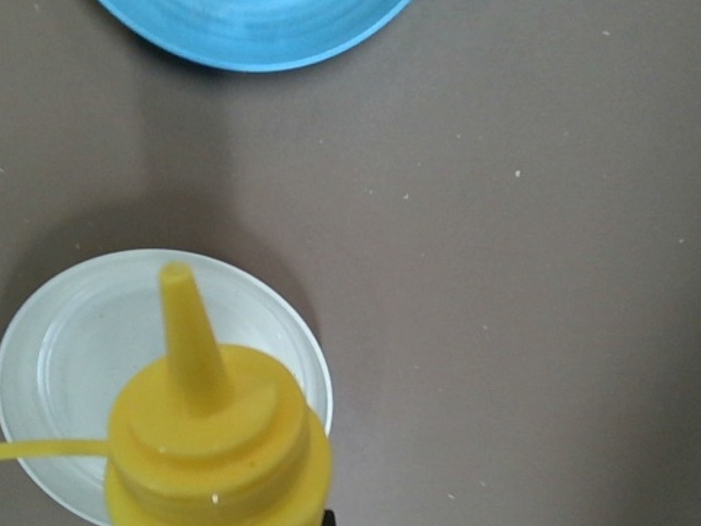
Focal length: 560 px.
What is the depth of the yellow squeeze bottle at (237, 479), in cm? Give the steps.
Actual span: about 4.0 cm
Edge pixels: (108, 461), (326, 493)
Span in the image = sqrt((326 - 108)^2 + (493 - 461)^2) = 220 px
Depth = focal length * actual span / span in the image = 560 * 4.0 / 220 = 10.2 cm
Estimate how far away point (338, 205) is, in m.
0.324
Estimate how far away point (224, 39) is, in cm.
27.8
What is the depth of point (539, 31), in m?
0.295
